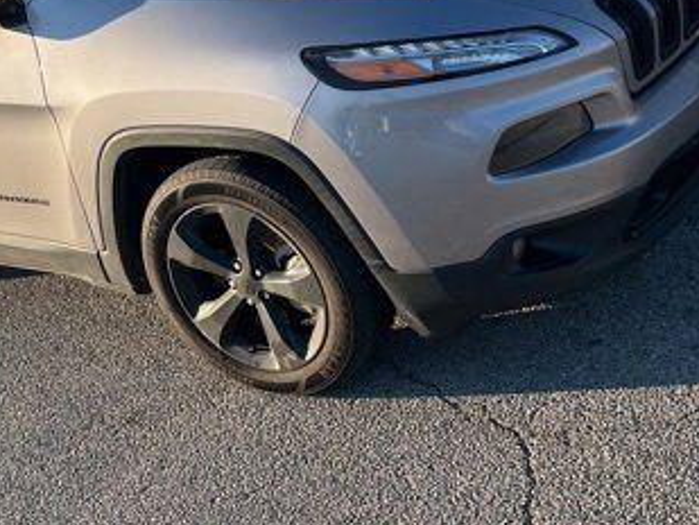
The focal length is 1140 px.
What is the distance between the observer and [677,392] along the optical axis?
3059mm

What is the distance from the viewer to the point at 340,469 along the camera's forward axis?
307 cm

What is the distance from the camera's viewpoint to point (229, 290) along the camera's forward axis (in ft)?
10.7

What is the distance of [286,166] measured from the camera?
2904mm

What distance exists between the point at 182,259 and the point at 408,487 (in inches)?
35.6

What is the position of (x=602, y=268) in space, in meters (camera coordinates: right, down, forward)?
(0.62, 0.01, 2.93)

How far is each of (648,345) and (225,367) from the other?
1205 millimetres

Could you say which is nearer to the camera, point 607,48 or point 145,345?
point 607,48

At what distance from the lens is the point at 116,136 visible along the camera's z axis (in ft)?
10.2

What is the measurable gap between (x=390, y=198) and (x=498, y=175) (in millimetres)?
263

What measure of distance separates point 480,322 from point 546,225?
791mm

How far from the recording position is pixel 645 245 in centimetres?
299

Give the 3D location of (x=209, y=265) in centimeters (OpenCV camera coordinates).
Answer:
(-40, 1, 325)

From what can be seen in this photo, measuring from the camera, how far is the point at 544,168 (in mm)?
2781

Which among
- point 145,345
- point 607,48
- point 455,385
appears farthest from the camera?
point 145,345

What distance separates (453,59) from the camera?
8.98ft

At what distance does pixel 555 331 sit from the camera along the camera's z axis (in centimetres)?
344

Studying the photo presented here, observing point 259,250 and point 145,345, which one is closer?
point 259,250

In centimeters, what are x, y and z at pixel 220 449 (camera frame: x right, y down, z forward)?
(-37, 53, 326)

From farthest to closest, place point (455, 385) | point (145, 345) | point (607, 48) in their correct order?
point (145, 345), point (455, 385), point (607, 48)

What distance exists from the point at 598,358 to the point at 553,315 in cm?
28

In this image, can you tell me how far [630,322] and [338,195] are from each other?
3.39ft
